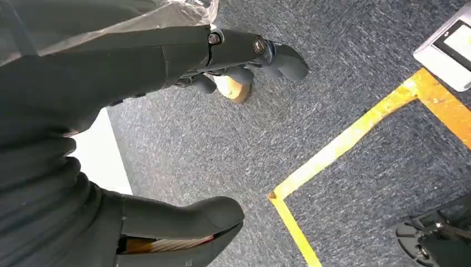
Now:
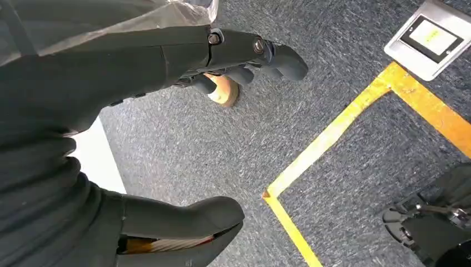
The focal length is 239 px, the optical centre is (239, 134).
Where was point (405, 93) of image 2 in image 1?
[433, 103]
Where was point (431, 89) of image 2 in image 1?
[463, 100]
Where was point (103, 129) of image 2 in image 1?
[107, 115]
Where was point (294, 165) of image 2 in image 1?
[304, 168]
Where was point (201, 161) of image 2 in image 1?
[207, 156]
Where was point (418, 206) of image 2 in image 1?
[438, 225]
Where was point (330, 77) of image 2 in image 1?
[350, 80]
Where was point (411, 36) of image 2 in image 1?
[445, 42]
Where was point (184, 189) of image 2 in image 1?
[187, 183]
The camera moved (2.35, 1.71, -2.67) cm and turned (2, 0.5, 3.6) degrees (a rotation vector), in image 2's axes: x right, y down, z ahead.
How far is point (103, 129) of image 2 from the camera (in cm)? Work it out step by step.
Same point in image 1: (107, 115)
Lens distortion: small
Corrected for the turn = (107, 115) rotated by (-2, -0.5, -3.6) degrees = (104, 132)
Parallax in y = 132 − 129 = 3 px, too small to triangulate
Estimated depth ≈ 166.9 cm
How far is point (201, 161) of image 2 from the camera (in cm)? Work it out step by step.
Same point in image 1: (207, 156)
Lens distortion: small
Corrected for the turn = (207, 156) rotated by (-2, -0.5, -3.6) degrees = (206, 167)
Parallax in y = 167 − 161 = 6 px, too small to triangulate
Estimated depth ≈ 97.1 cm
